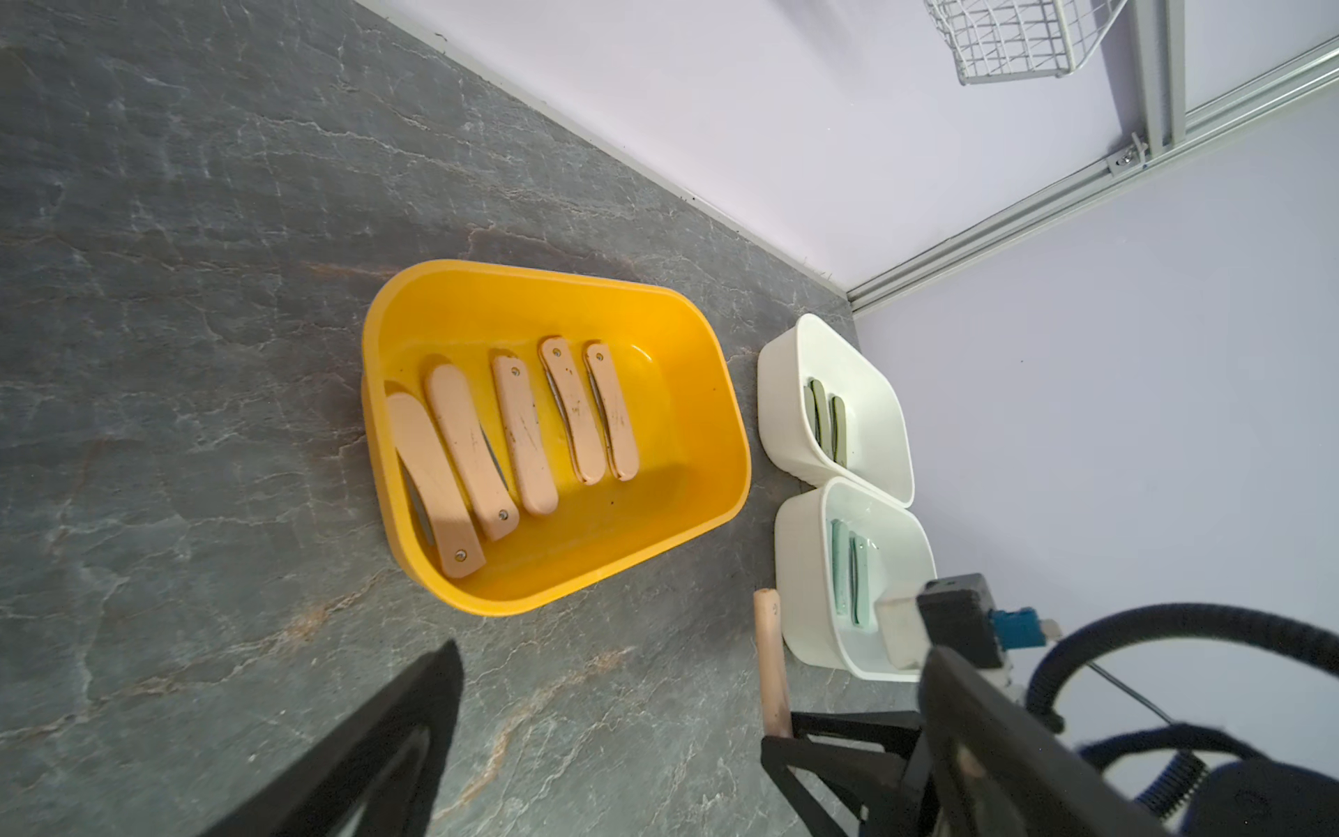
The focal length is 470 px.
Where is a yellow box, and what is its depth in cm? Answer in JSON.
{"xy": [566, 297], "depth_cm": 30.3}
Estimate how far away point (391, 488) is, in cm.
19.0
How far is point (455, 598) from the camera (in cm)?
19.5
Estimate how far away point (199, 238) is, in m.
0.223
